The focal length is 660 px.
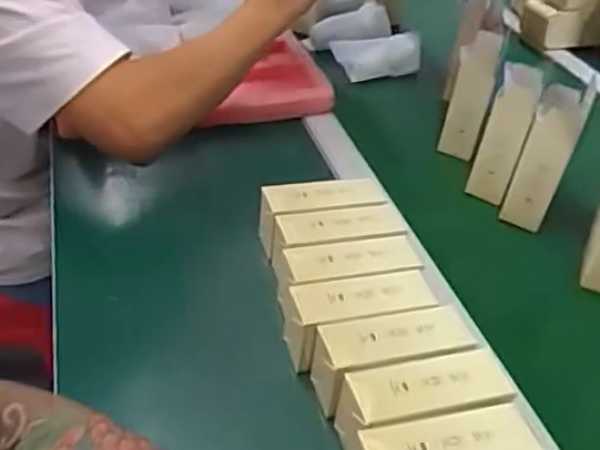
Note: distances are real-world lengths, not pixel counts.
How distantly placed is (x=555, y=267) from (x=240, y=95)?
0.408m

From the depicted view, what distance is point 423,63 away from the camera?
36.24 inches

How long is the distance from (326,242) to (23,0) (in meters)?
0.329

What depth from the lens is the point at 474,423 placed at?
1.381 feet

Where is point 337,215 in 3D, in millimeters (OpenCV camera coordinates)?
(33, -8, 578)

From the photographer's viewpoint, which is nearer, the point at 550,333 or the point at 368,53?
the point at 550,333

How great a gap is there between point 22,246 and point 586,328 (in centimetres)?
63.8

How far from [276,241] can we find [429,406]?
0.679 ft

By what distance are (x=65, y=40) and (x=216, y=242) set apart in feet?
0.827

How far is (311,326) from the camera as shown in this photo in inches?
18.92

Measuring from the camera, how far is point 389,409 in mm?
425

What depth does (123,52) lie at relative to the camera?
23.52 inches

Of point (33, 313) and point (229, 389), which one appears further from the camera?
point (33, 313)

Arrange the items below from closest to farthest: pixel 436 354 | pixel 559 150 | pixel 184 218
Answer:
pixel 436 354
pixel 559 150
pixel 184 218

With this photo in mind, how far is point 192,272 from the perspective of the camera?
0.719 metres

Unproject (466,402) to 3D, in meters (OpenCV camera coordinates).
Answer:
(0.109, 0.116, 0.433)

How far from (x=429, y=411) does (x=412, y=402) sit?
0.041 ft

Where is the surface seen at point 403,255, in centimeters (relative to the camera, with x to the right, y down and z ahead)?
(8.5, 2.5, 54.5)

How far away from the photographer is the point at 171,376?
2.348 ft

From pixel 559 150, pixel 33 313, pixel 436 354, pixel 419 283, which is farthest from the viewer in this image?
pixel 33 313

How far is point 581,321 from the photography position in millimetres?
627

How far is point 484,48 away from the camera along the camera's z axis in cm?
72.5

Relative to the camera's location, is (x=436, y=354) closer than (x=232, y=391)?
Yes
